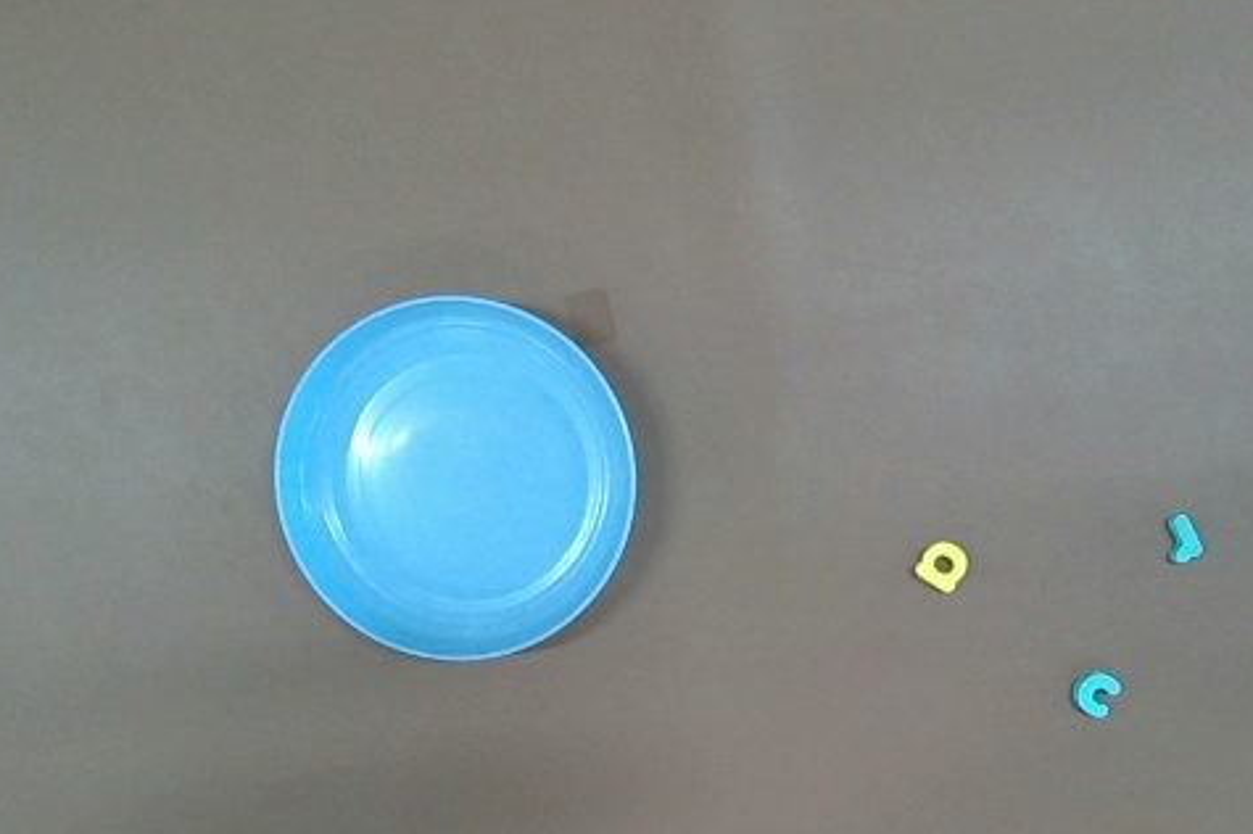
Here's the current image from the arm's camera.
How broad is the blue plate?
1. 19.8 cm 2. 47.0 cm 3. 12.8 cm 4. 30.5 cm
1
